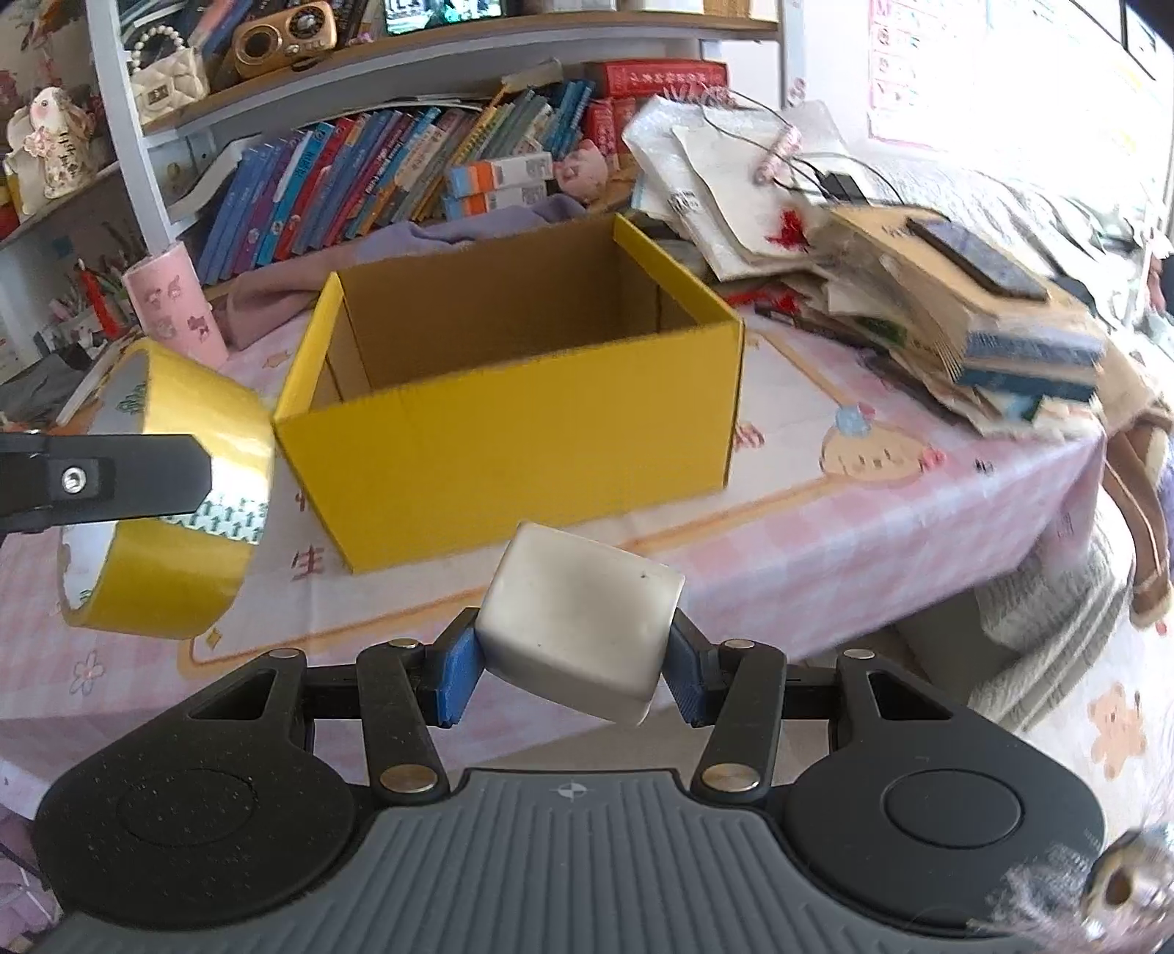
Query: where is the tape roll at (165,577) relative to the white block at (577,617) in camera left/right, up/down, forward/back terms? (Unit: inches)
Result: left 3.9, then up 0.3, then back 0.6
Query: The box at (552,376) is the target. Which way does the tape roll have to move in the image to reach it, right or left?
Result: right
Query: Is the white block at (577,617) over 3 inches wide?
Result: No
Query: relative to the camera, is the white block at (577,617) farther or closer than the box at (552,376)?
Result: closer
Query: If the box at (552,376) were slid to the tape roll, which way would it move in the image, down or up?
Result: down
